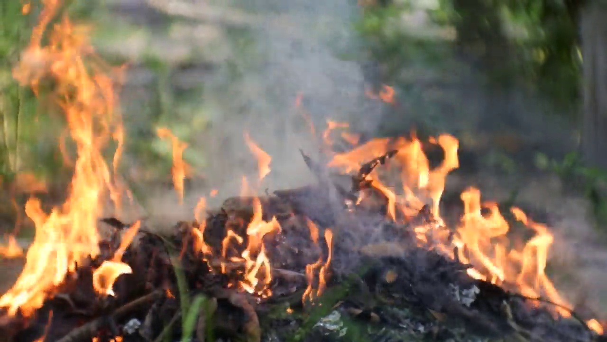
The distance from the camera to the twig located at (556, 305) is 1.24 m.
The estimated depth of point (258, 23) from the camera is 1.72 m.
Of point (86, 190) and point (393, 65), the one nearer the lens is point (86, 190).
